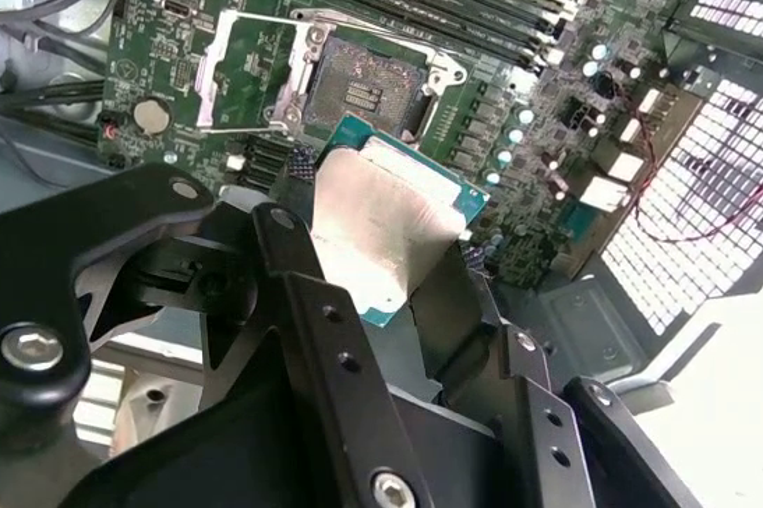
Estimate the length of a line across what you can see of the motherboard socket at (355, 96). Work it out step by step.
Actual span: about 5.8 cm
Endpoints: (312, 80), (407, 116)
Span in the image = sqrt((407 - 312)^2 + (116 - 80)^2) = 102 px
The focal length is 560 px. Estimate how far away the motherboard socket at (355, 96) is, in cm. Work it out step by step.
Distance from the camera = focal length * actual span / span in the image = 560 * 5.8 / 102 = 31.8 cm
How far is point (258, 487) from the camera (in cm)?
6.3
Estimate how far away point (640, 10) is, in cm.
29.1
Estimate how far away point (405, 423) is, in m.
0.083
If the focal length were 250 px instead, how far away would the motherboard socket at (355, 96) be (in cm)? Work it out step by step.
Distance from the camera = focal length * actual span / span in the image = 250 * 5.8 / 102 = 14.2 cm
